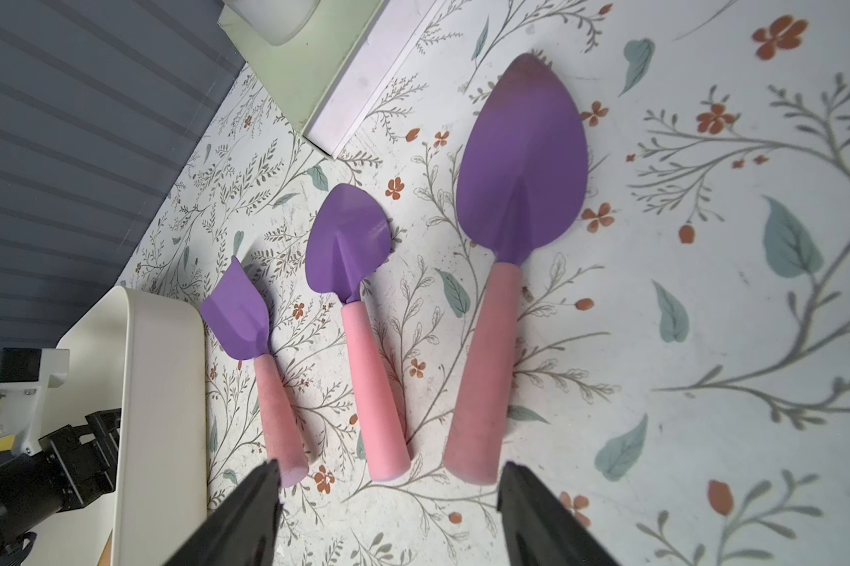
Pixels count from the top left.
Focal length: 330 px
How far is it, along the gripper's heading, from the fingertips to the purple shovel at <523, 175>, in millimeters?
142
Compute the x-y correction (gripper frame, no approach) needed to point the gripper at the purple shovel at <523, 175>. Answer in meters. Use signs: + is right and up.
0.074, 0.058
